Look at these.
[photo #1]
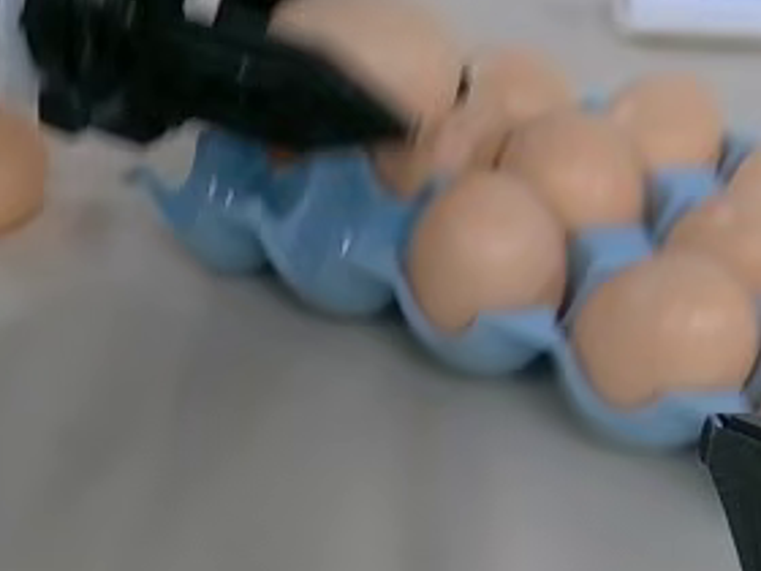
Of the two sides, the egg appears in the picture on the right.
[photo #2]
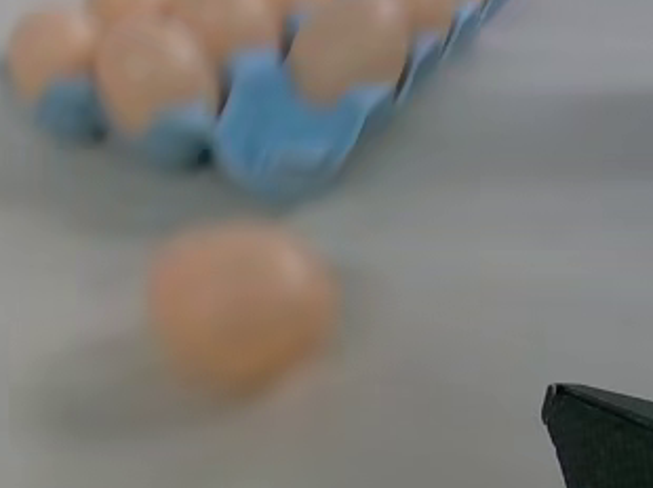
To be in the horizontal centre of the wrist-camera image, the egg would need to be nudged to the right.
